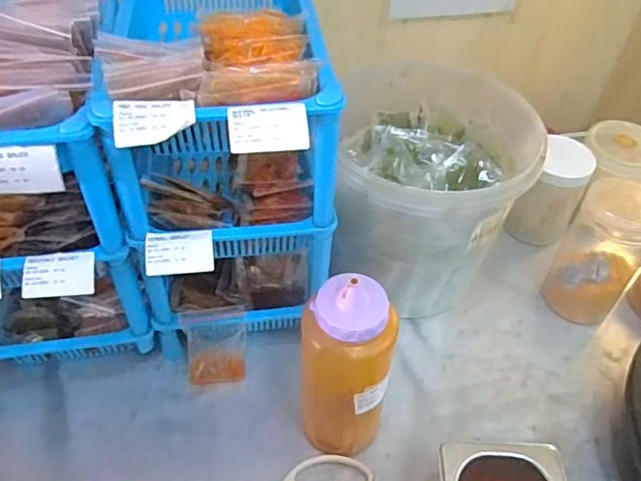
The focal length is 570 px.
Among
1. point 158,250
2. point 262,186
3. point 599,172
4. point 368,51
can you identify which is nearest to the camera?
point 158,250

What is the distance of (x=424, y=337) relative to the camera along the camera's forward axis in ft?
2.328

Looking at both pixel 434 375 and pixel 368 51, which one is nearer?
pixel 434 375

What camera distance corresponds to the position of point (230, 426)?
63.4cm

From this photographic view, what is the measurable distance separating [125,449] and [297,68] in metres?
0.434

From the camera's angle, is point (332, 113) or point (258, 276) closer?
point (332, 113)

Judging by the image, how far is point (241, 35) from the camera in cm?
51.3

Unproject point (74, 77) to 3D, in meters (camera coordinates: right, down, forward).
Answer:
(-0.203, -0.135, 0.475)

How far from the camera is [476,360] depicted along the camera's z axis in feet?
2.263

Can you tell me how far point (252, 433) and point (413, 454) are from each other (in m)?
0.177

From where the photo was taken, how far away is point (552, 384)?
0.672m

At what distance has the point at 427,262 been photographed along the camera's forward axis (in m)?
0.647

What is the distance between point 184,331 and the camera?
2.089 ft

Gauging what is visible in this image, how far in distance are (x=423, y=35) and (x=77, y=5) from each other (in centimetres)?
56.6

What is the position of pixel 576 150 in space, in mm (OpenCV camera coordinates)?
(331, -116, 735)

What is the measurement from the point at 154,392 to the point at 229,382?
0.085 meters

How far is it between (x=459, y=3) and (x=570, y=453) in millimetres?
675

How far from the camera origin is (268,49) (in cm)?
50.2

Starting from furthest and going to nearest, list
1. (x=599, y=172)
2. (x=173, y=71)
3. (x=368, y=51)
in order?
(x=368, y=51), (x=599, y=172), (x=173, y=71)

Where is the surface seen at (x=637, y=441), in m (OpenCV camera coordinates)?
(0.310, 0.197, 0.557)

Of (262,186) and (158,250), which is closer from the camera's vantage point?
(158,250)

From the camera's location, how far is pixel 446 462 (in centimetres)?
50.7

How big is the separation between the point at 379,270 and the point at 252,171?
18.3cm
